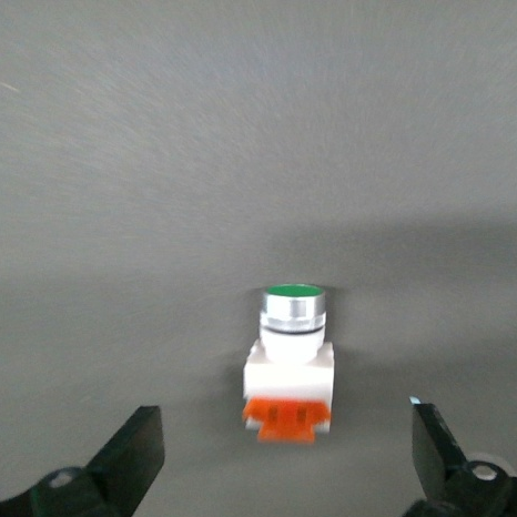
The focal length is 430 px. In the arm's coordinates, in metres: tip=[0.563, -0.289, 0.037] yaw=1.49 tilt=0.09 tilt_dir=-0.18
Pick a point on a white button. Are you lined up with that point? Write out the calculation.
White button: at (289, 361)
Going straight down, the gripper lands at: (292, 408)
Gap right in the image: about -0.002 m
Gap up in the image: about 0.020 m
Image right, in the arm's axes = (cos(yaw), sin(yaw)) = (cos(1.49), sin(1.49)) = (0.081, 0.997)
Image up, in the arm's axes = (-sin(yaw), cos(yaw)) = (-0.997, 0.081)
Move = gap right * image right + gap up * image up = -0.002 * (0.081, 0.997) + 0.020 * (-0.997, 0.081) = (-0.020, 0.000) m
Goal = tip + move = (0.563, -0.289) + (-0.020, 0.000) = (0.543, -0.289) m
Distance to move = sqrt((-0.020)^2 + 0.000^2) = 0.02000 m
Lined up (within 0.02 m)? 0.02000 >= 0.02, so no
